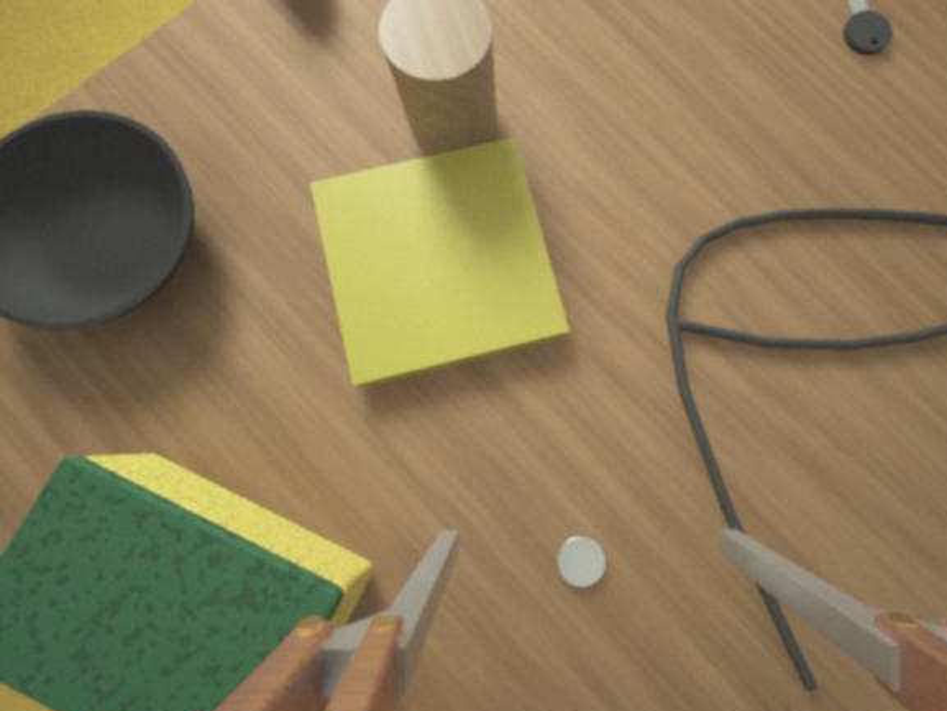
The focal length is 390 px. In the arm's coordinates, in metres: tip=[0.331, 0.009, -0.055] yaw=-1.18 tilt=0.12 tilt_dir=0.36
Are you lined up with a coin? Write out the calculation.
Coin: pixel (581, 560)
Where the gripper would land: (576, 523)
Error right in the image ≈ 0.002 m
Error up in the image ≈ -0.015 m
Image right, in the arm's axes = (cos(yaw), sin(yaw)) = (cos(-1.18), sin(-1.18)) = (0.381, -0.925)
Image up, in the arm's axes = (-sin(yaw), cos(yaw)) = (0.925, 0.381)
Move = error right × image right + error up × image up = 0.002 × (0.381, -0.925) + (-0.015) × (0.925, 0.381) = (-0.013, -0.008) m
New position = tip + move = (0.331, 0.009) + (-0.013, -0.008) = (0.318, 0.001) m
Length of the move = √((-0.013)² + (-0.008)²) = 0.015 m
Lined up (within 0.02 m)? 0.015 < 0.02, so yes
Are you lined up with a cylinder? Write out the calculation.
Cylinder: pixel (442, 71)
Where the gripper would land: (576, 523)
Error right in the image ≈ -0.056 m
Error up in the image ≈ 0.180 m
Image right, in the arm's axes = (cos(yaw), sin(yaw)) = (cos(-1.18), sin(-1.18)) = (0.381, -0.925)
Image up, in the arm's axes = (-sin(yaw), cos(yaw)) = (0.925, 0.381)
Move = error right × image right + error up × image up = -0.056 × (0.381, -0.925) + 0.180 × (0.925, 0.381) = (0.145, 0.120) m
New position = tip + move = (0.331, 0.009) + (0.145, 0.120) = (0.476, 0.129) m
Length of the move = √(0.145² + 0.120²) = 0.188 m
Lined up (within 0.02 m)? 0.188 ≥ 0.02, so no
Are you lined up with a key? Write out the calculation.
Key: pixel (865, 28)
Where the gripper would land: (576, 523)
Error right in the image ≈ 0.156 m
Error up in the image ≈ 0.253 m
Image right, in the arm's axes = (cos(yaw), sin(yaw)) = (cos(-1.18), sin(-1.18)) = (0.381, -0.925)
Image up, in the arm's axes = (-sin(yaw), cos(yaw)) = (0.925, 0.381)
Move = error right × image right + error up × image up = 0.156 × (0.381, -0.925) + 0.253 × (0.925, 0.381) = (0.293, -0.048) m
New position = tip + move = (0.331, 0.009) + (0.293, -0.048) = (0.624, -0.039) m
Length of the move = √(0.293² + (-0.048)²) = 0.297 m
Lined up (within 0.02 m)? 0.297 ≥ 0.02, so no
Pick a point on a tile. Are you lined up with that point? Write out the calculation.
Tile: pixel (437, 261)
Where the gripper would land: (576, 523)
Error right in the image ≈ -0.063 m
Error up in the image ≈ 0.119 m
Image right, in the arm's axes = (cos(yaw), sin(yaw)) = (cos(-1.18), sin(-1.18)) = (0.381, -0.925)
Image up, in the arm's axes = (-sin(yaw), cos(yaw)) = (0.925, 0.381)
Move = error right × image right + error up × image up = -0.063 × (0.381, -0.925) + 0.119 × (0.925, 0.381) = (0.086, 0.104) m
New position = tip + move = (0.331, 0.009) + (0.086, 0.104) = (0.417, 0.113) m
Length of the move = √(0.086² + 0.104²) = 0.135 m
Lined up (within 0.02 m)? 0.135 ≥ 0.02, so no
